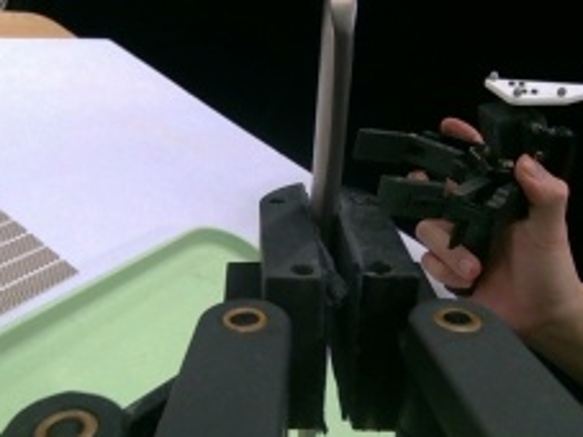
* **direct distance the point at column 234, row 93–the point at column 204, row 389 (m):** 1.19
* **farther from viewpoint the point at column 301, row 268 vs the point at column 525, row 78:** point at column 525, row 78
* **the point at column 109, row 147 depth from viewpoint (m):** 0.44
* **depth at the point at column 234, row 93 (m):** 1.20
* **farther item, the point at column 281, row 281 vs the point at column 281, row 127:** point at column 281, row 127
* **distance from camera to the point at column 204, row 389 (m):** 0.06
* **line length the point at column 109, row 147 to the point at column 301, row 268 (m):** 0.39
